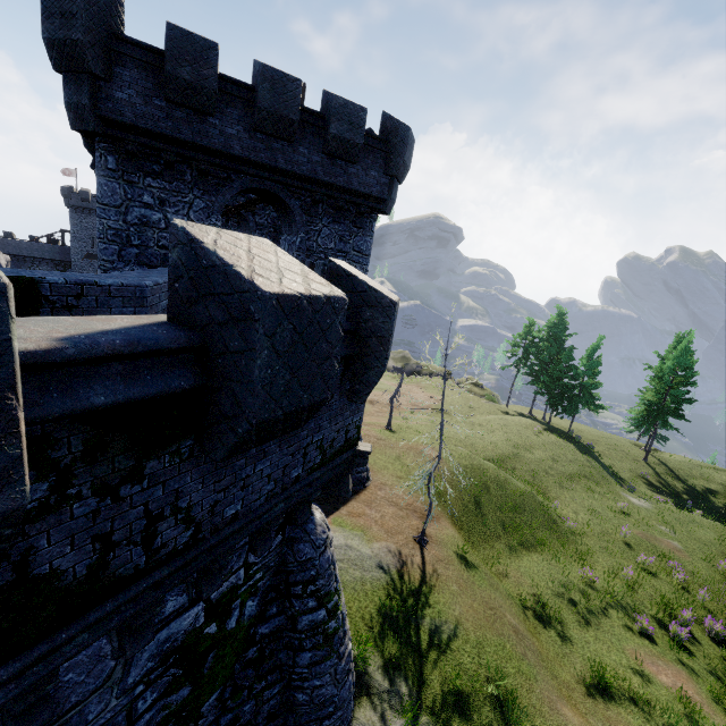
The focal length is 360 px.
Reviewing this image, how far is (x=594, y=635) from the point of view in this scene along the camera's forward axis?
43.3 ft

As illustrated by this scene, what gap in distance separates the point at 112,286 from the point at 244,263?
439 cm

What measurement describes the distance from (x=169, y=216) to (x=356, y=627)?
13978 mm

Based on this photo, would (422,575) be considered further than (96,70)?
Yes

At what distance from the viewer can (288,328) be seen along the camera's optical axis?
3.50 metres

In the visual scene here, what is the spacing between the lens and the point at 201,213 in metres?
12.4

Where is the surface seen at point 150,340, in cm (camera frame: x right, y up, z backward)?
(-186, 19, -317)

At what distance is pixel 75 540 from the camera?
9.93 feet

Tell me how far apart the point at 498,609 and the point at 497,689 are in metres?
2.94

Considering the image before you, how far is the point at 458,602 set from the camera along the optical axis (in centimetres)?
1203

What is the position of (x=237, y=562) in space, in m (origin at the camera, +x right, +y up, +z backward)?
(-2.00, -3.17, -5.79)

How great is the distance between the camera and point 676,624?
14070 millimetres

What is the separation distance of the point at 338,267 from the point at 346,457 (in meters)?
3.50

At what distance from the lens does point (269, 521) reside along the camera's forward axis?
5.48m

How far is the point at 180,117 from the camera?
11023mm

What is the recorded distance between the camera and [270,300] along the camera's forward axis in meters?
3.20

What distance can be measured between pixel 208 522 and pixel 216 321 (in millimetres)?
2452

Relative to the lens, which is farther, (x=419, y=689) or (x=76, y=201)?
(x=76, y=201)

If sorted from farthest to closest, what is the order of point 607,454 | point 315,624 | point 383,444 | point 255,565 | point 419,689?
point 607,454
point 383,444
point 419,689
point 315,624
point 255,565

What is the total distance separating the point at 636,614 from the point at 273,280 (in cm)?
1906

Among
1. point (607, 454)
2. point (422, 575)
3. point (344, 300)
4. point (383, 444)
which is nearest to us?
point (344, 300)

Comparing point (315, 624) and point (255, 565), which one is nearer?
point (255, 565)

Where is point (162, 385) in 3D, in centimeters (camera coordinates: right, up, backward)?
(-180, -20, -326)
